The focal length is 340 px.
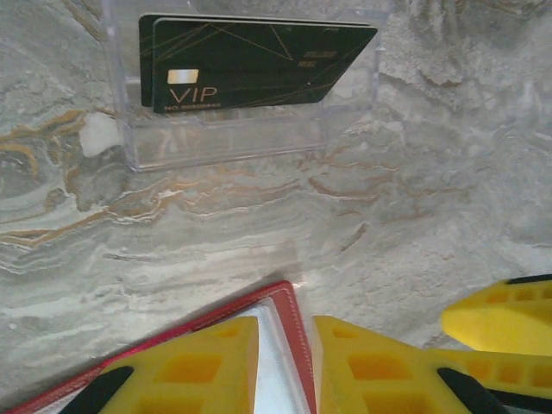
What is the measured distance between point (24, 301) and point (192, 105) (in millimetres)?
110

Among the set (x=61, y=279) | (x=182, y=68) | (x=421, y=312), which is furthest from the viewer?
(x=421, y=312)

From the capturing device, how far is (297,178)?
0.621 feet

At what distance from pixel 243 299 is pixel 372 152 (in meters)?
0.12

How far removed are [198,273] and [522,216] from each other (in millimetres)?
273

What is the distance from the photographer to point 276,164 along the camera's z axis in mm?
183

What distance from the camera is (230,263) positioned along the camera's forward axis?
0.590ft

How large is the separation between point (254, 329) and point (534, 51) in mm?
310

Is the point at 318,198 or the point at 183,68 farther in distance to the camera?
the point at 318,198

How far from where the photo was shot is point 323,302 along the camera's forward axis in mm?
209

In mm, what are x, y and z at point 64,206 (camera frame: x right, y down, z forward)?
(-93, 0, 144)

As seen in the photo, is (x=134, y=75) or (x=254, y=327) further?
(x=134, y=75)

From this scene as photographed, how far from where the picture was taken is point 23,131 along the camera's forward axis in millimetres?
134

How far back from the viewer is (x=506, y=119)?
0.847 feet

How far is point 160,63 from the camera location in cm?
11.5

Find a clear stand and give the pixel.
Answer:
[250,137]

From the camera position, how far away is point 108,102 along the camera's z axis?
0.475 feet

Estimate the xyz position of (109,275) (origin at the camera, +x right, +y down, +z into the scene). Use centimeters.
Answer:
(-7.9, 3.1, 15.5)
